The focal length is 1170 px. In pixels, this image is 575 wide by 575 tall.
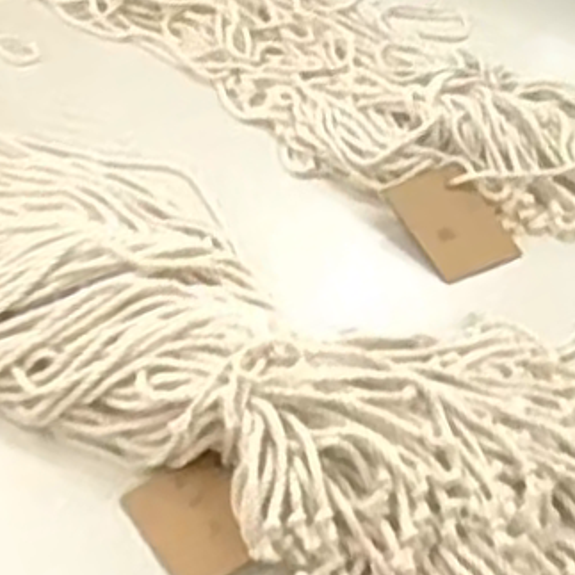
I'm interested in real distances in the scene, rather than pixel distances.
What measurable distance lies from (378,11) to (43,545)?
0.773 m

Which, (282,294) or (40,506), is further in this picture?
(282,294)

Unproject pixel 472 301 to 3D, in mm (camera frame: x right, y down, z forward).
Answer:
(160, 12, 1002)

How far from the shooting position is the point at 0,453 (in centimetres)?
84.8

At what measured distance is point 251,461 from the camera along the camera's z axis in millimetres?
776

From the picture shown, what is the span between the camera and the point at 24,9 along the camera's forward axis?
131.7cm

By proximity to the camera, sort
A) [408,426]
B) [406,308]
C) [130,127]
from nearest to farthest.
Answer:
[408,426]
[406,308]
[130,127]

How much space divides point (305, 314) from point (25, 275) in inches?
10.71

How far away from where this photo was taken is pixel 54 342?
0.855 meters

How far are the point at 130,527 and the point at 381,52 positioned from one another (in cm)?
64.2

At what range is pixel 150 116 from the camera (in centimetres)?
120.6

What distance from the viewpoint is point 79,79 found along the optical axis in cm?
124.5

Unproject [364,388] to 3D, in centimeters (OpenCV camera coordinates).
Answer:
(5.3, 7.0, 80.0)

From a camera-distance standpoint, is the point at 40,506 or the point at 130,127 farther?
the point at 130,127

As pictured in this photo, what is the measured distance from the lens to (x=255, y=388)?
0.800 meters

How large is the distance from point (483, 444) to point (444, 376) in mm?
61

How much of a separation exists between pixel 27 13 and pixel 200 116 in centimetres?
26.2

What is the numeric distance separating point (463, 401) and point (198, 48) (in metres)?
0.586

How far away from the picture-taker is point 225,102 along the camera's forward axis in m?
1.203

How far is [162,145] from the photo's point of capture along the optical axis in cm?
118.1

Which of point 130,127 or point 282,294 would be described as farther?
point 130,127

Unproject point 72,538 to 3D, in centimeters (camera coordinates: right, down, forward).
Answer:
(-14.5, 17.0, 80.0)

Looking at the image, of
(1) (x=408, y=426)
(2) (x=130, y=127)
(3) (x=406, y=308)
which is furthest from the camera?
(2) (x=130, y=127)
